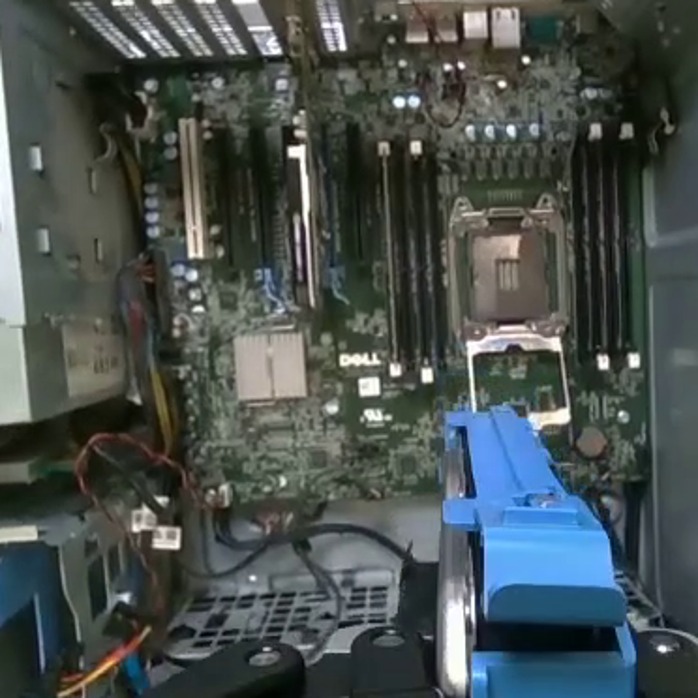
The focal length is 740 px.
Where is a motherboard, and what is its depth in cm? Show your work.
Location: (394, 235)
Edge pixels: (158, 276), (641, 246)
Size in the image = √((641 - 158)² + (276 - 246)²) = 484 px
Real size ≈ 31.3 cm
Distance from the camera = focal length · real size / size in the image = 740 · 31.3 / 484 = 47.9 cm
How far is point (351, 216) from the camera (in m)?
0.471
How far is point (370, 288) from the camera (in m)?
0.477
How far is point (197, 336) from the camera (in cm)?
47.2
